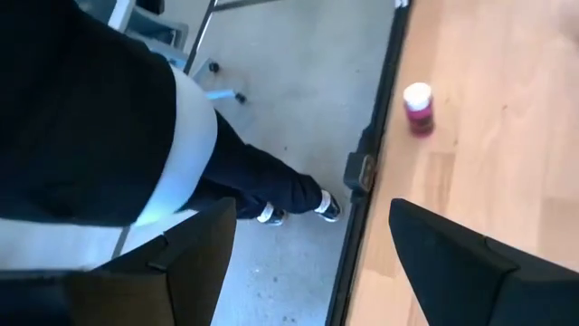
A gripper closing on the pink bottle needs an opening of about thirty-one millimetres.
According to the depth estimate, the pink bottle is three hundred forty-five millimetres from the camera.
